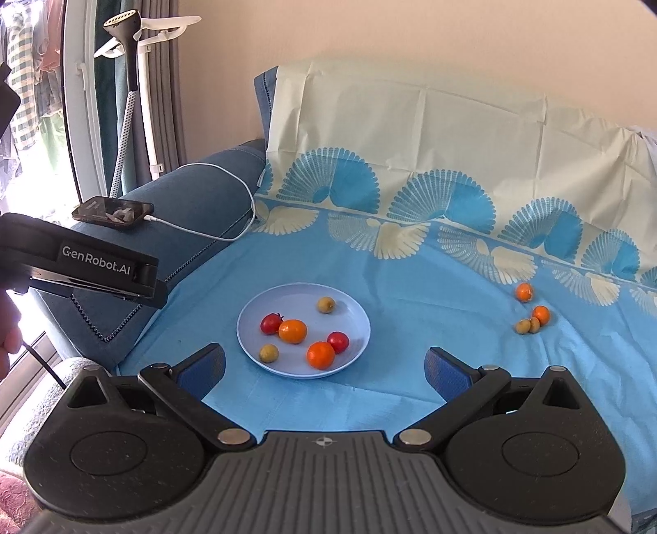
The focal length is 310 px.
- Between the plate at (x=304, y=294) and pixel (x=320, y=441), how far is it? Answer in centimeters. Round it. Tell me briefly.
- Roughly 46 centimeters.
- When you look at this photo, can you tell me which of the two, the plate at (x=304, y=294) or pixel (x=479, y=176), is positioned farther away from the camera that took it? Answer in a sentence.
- It would be pixel (x=479, y=176).
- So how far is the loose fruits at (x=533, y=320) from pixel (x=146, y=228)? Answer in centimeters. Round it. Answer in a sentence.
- That's roughly 67 centimeters.
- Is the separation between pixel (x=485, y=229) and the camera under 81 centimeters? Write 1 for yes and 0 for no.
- 1
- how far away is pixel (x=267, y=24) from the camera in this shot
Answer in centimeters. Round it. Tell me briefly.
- Looks like 71 centimeters.
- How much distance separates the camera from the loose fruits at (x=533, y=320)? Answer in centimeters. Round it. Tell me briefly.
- Close to 45 centimeters.
